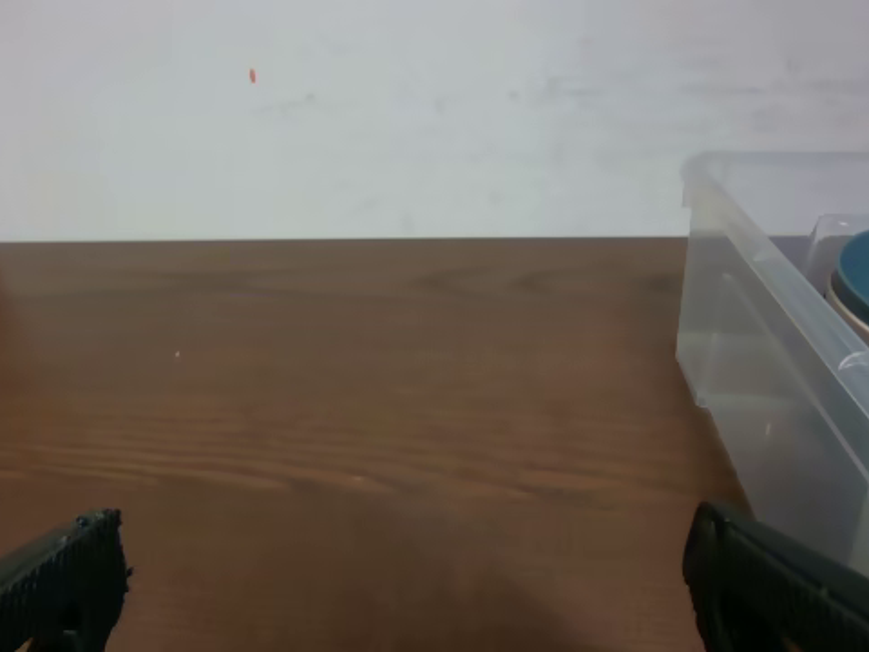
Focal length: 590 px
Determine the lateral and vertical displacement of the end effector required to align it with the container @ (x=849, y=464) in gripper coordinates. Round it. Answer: 0.16 meters to the right, 0.06 meters down
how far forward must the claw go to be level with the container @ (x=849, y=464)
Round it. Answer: about 0.09 meters
